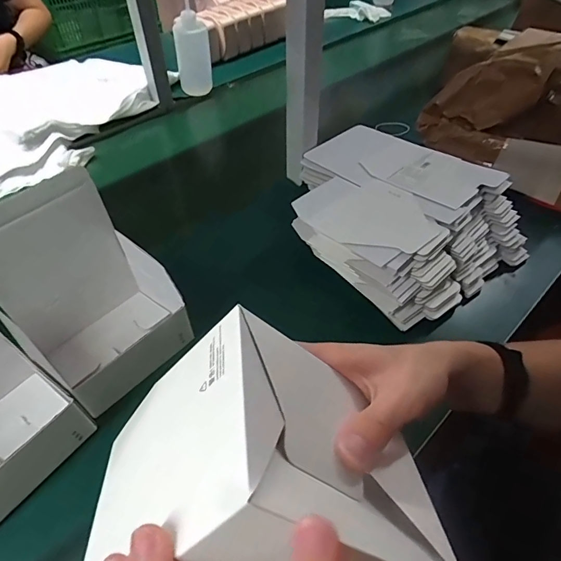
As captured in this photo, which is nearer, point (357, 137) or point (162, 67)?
point (357, 137)

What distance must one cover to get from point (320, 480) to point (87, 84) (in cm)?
110.9

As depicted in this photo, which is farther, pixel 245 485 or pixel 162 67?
pixel 162 67

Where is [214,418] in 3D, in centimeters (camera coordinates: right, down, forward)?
(-2.9, 6.1, 18.0)

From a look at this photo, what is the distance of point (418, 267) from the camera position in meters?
0.495

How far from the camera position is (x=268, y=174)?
1.015 meters

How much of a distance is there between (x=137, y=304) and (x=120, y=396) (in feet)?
0.422

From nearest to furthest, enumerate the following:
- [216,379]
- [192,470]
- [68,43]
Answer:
[192,470] → [216,379] → [68,43]

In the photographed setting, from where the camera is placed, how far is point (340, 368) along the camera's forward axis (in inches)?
10.47

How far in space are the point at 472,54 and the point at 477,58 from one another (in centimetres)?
1.8

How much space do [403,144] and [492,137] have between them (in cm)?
18.2

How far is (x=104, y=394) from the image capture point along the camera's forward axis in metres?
0.456

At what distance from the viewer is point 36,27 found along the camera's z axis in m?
1.211

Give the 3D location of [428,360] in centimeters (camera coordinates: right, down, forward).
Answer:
(10.2, 5.5, 28.4)

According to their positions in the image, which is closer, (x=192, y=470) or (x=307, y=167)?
(x=192, y=470)

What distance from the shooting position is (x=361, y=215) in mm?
542

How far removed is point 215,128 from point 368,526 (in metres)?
1.057

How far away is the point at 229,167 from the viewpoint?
1.005 metres

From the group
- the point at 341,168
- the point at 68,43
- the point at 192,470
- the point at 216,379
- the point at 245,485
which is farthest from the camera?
the point at 68,43

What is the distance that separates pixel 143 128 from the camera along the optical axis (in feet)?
3.110

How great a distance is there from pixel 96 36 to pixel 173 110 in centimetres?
192.5

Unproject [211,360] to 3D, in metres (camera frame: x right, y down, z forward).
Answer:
(-0.036, 0.042, 0.214)

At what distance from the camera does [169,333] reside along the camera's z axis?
19.02 inches
